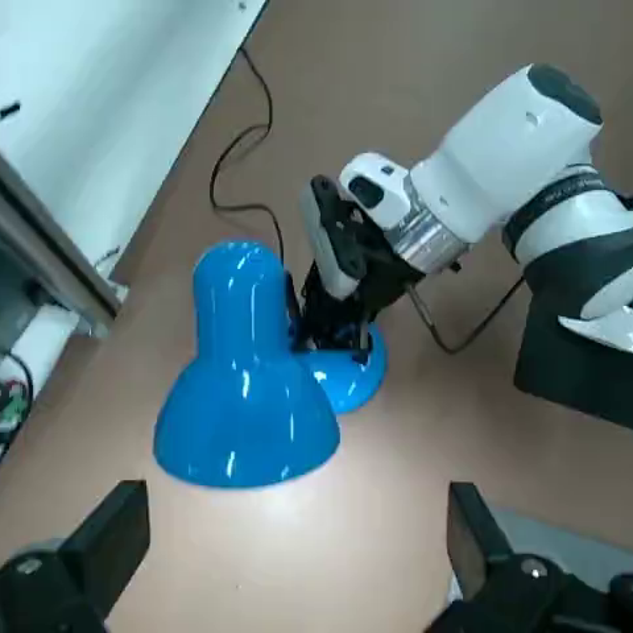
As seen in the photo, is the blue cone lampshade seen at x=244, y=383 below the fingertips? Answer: No.
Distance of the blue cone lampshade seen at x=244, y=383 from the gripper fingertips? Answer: My estimate: 14.1 centimetres.
